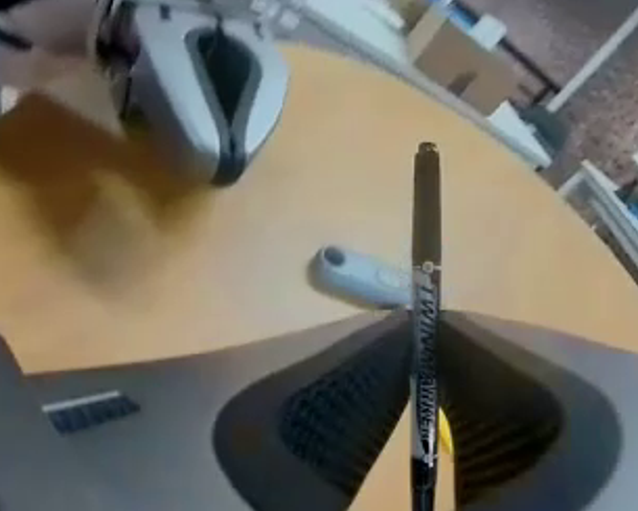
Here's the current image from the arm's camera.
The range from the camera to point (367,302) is 234 millimeters.
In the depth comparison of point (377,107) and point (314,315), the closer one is point (314,315).
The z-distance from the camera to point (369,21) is 628 millimeters.
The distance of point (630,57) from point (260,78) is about 3045 millimeters.
